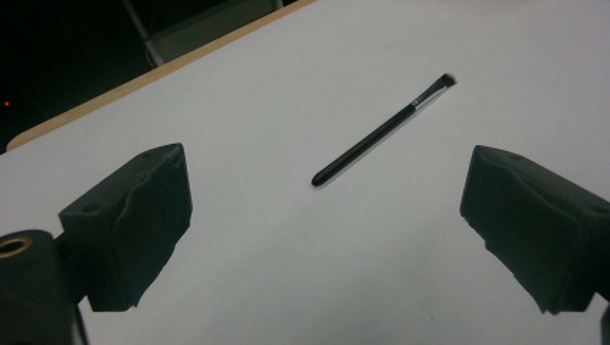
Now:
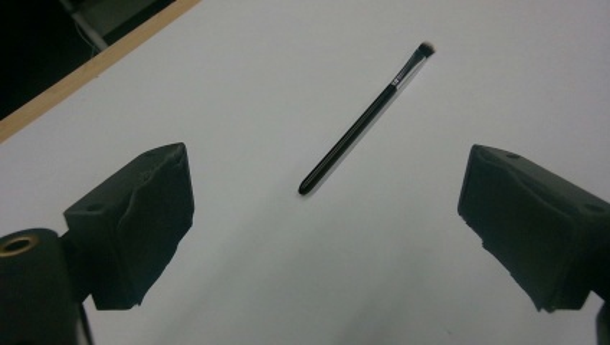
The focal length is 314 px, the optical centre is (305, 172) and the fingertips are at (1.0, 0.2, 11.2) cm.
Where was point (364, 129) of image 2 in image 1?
[381, 138]
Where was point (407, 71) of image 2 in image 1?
[428, 95]
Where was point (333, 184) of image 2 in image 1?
[344, 180]
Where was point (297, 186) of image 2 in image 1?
[310, 178]
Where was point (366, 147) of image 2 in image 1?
[379, 153]
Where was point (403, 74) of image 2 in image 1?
[423, 97]
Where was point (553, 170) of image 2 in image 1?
[557, 171]
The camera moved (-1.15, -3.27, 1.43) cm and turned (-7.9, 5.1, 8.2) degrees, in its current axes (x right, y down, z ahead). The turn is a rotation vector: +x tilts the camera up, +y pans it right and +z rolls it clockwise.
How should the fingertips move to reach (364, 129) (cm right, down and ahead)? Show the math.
In image 1: (381, 138)
Lens distortion: small
With the camera's turn undone = (381, 138) rotated by (7.9, -5.1, -8.2) degrees = (345, 86)
Shift in y = 86 - 129 = -43 px
Pixels from centre = 86 - 172 = -86 px
Depth = (focal length * move down - pixels from centre * move ahead) / shift = (314 * (-3.27) - (-86) * 1.43) / (-43) = (-1026.78 - (-122.98)) / (-43) = -903.8 / (-43) = 21.0 cm
Right of the camera = (x - centre x) * depth / focal length = (364 - 305) * 21.0 / 314 = 3.9 cm
Down from the camera = (y - centre y) * depth / focal length = (129 - 172) * 21.0 / 314 = -2.9 cm
From the fingertips = (right, down, depth) - fingertips = (3.9, -2.9, 21.0) - (1.0, 0.2, 11.2) = (2.9, -3.1, 9.8) cm
If I closed now, would that point be between the fingertips? no
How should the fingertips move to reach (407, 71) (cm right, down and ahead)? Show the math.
In image 1: (428, 95)
Lens distortion: small
With the camera's turn undone = (428, 95) rotated by (7.9, -5.1, -8.2) degrees = (386, 35)
Shift in y = 35 - 71 = -36 px
Pixels from centre = 35 - 172 = -137 px
Depth = (focal length * move down - pixels from centre * move ahead) / shift = (314 * (-3.27) - (-137) * 1.43) / (-36) = (-1026.78 - (-195.91)) / (-36) = -830.87 / (-36) = 23.1 cm
Right of the camera: about 7.7 cm
Down from the camera: about -7.6 cm
From the fingertips = (right, down, depth) - fingertips = (7.7, -7.6, 23.1) - (1.0, 0.2, 11.2) = (6.7, -7.8, 11.9) cm
If I closed now, would that point be between the fingertips? no
